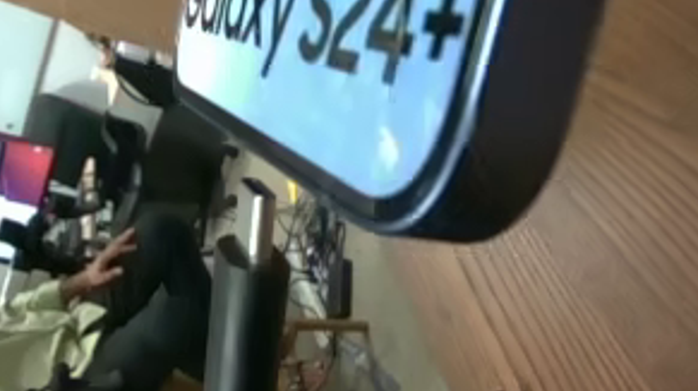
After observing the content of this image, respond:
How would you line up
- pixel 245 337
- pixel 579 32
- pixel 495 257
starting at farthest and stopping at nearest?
pixel 495 257, pixel 245 337, pixel 579 32

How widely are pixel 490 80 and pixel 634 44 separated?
53.0 centimetres

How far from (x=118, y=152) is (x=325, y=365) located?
4.643ft

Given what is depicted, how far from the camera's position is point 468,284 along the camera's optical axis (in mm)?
636

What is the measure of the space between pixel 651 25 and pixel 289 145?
1.680 feet

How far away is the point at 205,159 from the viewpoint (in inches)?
140.57

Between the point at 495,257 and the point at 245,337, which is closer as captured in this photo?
the point at 245,337

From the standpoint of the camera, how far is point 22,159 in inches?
111.03

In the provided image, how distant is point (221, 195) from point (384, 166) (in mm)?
3565

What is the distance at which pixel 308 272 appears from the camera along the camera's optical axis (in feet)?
9.85

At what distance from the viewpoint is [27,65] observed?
3374mm

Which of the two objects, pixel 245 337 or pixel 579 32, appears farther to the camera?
pixel 245 337

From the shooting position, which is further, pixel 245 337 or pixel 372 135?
pixel 245 337

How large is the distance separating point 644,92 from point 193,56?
1.542ft

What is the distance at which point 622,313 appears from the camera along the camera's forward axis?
491 millimetres

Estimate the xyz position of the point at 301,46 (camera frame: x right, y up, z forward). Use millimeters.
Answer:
(-4, 13, 65)

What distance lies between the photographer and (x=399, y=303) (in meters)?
2.40

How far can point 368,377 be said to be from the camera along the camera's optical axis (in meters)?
2.47

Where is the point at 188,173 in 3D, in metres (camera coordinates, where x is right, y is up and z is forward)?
(-0.740, 0.099, 3.497)

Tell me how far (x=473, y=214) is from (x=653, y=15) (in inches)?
20.75

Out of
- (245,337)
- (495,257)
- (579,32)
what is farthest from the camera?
(495,257)

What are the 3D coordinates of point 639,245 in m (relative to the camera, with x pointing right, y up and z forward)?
(0.172, -0.030, 0.492)

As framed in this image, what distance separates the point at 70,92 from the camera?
11.276 feet
